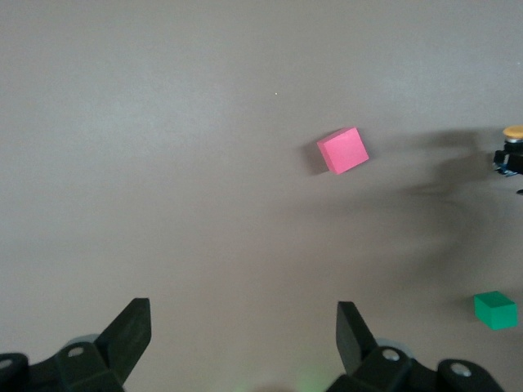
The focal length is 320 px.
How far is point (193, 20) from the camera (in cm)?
53.5
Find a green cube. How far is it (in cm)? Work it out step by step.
Position in the image: (496, 310)
Opposite edges: (493, 291), (498, 329)
Apparent span = sqrt((498 - 493)^2 + (329 - 291)^2) = 38 px
Actual span: about 7.3 cm
Depth = focal length * actual span / apparent span = 320 * 7.3 / 38 = 61.5 cm
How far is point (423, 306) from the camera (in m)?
0.657
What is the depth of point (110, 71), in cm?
55.0
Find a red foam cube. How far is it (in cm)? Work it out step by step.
Position in the image: (341, 149)
Opposite edges: (325, 158), (361, 141)
Apparent span = sqrt((361 - 325)^2 + (158 - 141)^2) = 40 px
Actual span: about 6.5 cm
Depth = focal length * actual span / apparent span = 320 * 6.5 / 40 = 52.0 cm
